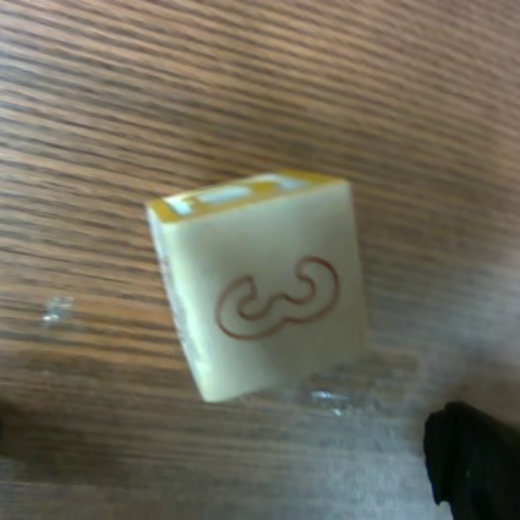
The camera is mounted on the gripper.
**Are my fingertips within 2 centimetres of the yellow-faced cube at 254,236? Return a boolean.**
false

